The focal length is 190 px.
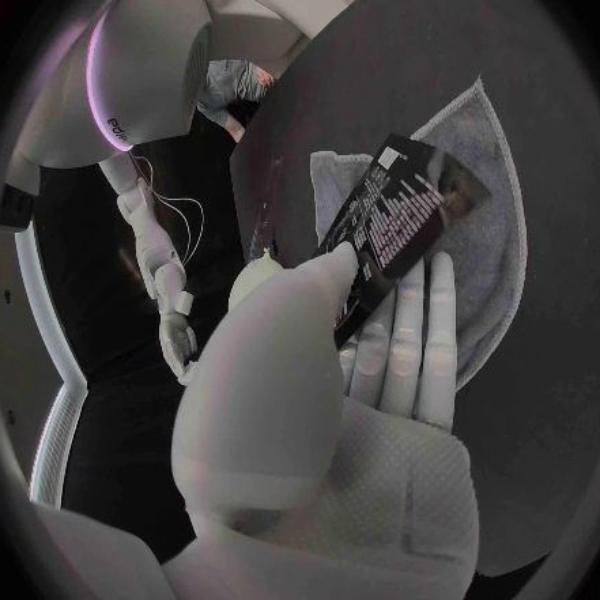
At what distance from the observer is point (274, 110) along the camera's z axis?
29.3 centimetres

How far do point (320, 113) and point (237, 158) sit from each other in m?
0.484

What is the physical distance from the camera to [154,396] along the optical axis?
0.900 m

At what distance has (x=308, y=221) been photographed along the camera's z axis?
30.5cm

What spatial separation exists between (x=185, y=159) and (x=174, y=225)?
0.364 metres

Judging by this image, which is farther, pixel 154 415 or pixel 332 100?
pixel 154 415

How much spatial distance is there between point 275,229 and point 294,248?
91 millimetres

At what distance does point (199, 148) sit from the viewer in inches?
38.83

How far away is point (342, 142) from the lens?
19.0 centimetres

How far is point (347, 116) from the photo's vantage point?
0.169m

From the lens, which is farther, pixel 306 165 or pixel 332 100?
pixel 306 165

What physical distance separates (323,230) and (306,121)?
13.8 cm

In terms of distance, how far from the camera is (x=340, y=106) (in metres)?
0.172

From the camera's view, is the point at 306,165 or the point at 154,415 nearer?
the point at 306,165

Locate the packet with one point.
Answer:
(410, 211)

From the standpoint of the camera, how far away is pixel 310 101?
0.685ft

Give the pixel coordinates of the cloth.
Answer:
[504,267]

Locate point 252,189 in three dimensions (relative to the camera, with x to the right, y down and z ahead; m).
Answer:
(-0.143, -0.262, 0.508)

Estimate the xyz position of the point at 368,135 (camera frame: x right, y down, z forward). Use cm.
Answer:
(6.9, -13.8, 15.7)
